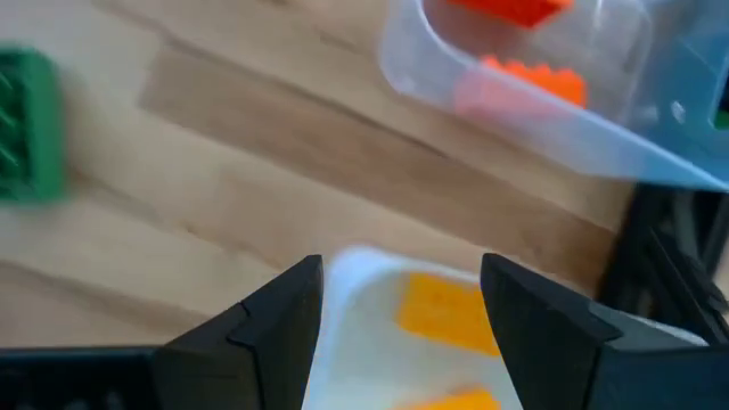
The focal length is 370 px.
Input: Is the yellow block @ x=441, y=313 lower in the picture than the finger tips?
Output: Yes.
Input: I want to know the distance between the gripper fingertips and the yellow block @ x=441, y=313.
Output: The gap is 13.1 centimetres.
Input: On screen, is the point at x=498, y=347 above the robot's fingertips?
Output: No.
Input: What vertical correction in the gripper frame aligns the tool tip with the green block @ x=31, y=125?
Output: It's 3.3 centimetres up in the gripper's frame.
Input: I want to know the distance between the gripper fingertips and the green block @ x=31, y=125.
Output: The gap is 16.6 centimetres.
